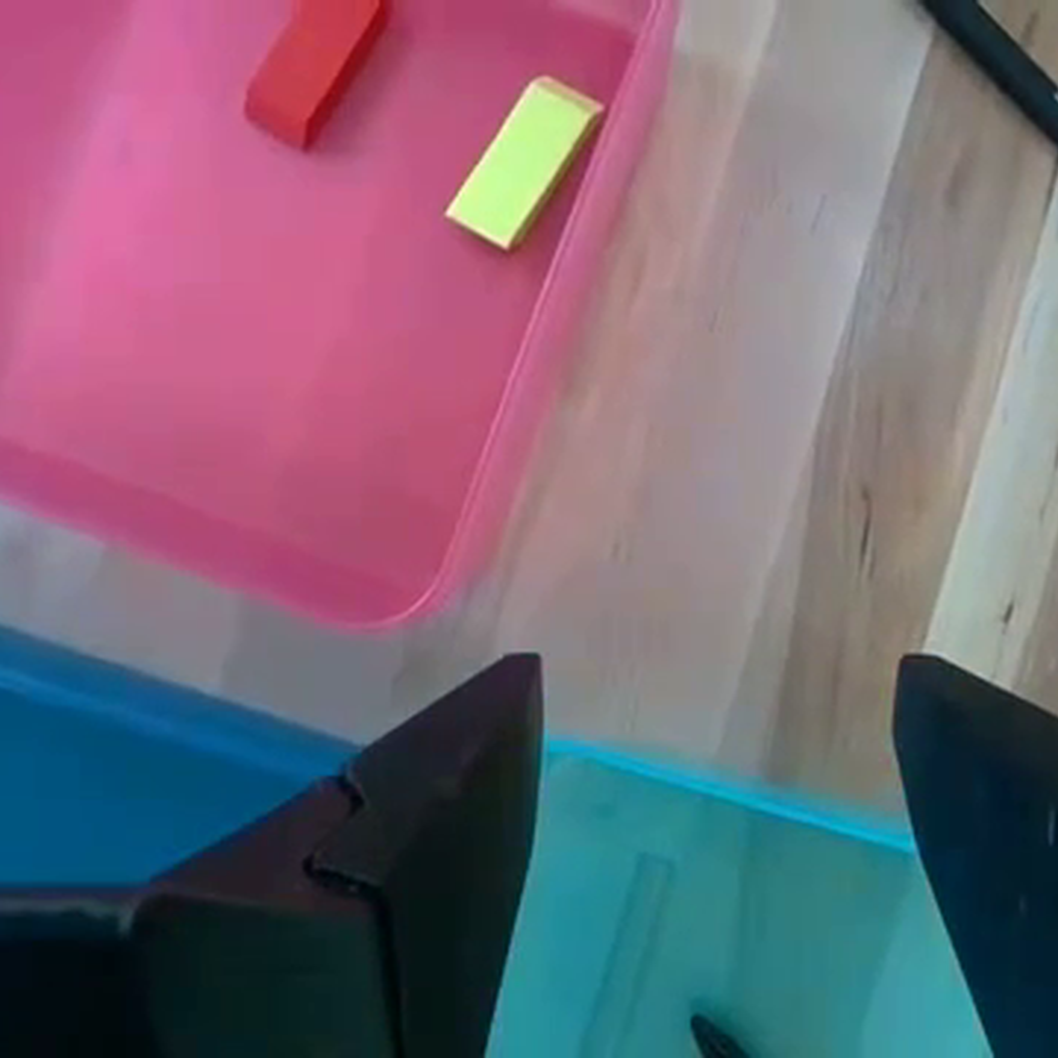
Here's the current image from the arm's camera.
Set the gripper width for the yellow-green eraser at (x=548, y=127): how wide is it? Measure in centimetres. Looks like 2.0 cm.
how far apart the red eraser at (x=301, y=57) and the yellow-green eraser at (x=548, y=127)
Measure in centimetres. Estimated: 7.3 cm.
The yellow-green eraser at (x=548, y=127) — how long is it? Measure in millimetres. Looks like 47 mm.
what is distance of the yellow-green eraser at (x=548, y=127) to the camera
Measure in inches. 10.2 in from the camera.
